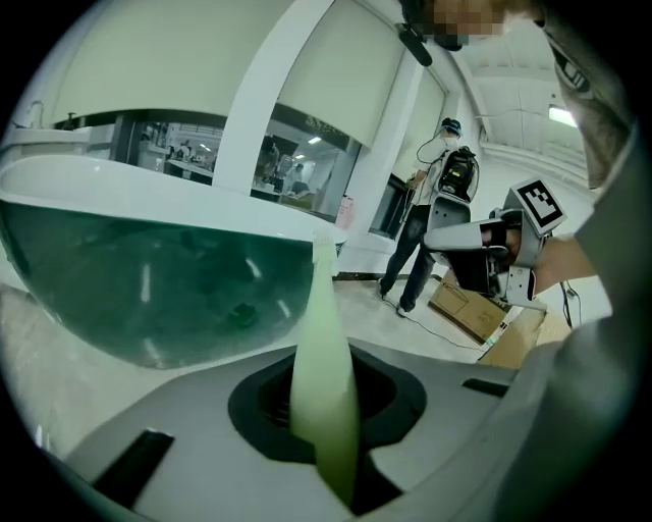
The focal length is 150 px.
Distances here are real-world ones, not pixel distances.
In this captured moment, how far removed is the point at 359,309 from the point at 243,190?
103.6cm

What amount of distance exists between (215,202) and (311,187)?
86.7cm

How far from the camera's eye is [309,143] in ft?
3.537

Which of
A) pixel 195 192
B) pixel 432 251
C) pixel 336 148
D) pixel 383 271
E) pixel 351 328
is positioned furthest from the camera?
pixel 383 271

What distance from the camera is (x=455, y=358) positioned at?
836 mm

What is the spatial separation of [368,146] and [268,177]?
2.713 ft

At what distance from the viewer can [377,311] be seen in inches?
43.49

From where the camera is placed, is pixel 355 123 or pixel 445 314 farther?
pixel 445 314

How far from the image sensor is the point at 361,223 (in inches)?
46.06

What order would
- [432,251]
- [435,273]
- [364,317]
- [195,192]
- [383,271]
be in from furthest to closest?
[435,273] → [383,271] → [364,317] → [195,192] → [432,251]

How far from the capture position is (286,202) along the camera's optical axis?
1.262 metres

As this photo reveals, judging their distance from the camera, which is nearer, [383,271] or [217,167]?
[217,167]

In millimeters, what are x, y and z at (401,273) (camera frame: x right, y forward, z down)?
(956, 1835, 144)

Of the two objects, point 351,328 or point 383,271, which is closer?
point 351,328

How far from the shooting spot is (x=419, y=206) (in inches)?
42.49

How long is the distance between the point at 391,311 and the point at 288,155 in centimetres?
150.4

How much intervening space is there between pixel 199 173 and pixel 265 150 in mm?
585

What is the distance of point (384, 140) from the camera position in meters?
0.952

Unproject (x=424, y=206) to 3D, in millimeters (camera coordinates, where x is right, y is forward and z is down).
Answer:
(759, 1040, -434)

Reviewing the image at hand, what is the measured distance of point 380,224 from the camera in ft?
6.214

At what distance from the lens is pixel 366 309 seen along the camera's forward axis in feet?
3.575

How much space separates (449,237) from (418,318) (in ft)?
4.290

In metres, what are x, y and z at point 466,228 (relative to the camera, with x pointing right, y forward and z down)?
(0.169, 0.147, -0.041)
